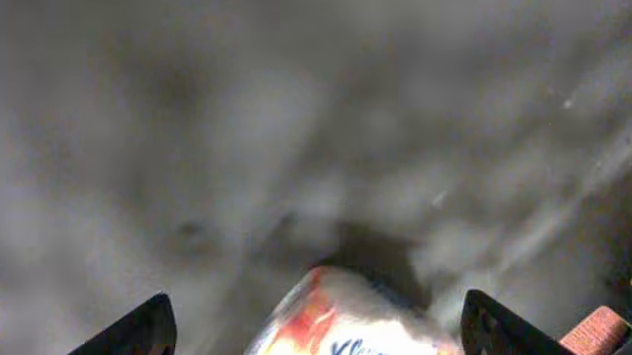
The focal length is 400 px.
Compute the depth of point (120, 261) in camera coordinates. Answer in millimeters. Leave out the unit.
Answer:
123
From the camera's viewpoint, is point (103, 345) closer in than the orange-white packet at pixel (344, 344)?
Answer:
yes
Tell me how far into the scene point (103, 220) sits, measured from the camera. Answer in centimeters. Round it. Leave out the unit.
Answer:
12
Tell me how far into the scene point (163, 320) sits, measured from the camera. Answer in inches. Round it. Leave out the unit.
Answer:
4
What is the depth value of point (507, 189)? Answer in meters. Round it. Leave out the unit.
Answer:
0.13
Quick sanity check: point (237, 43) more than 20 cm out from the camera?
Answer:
no
